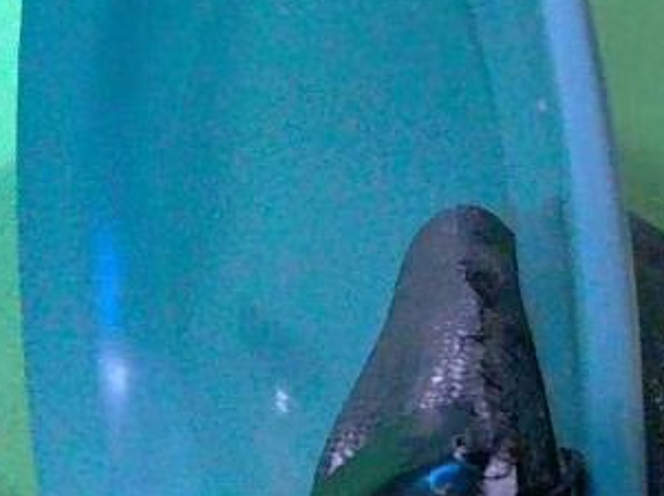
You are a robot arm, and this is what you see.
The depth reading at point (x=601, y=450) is 6 centimeters.
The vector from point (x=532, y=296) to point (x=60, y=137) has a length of 18 centimeters.
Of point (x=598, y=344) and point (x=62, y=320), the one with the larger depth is point (x=62, y=320).
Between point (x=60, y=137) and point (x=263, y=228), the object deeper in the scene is point (x=60, y=137).
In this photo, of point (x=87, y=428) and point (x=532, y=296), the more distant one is point (x=87, y=428).
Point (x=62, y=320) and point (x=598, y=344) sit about 19 centimeters from each other.
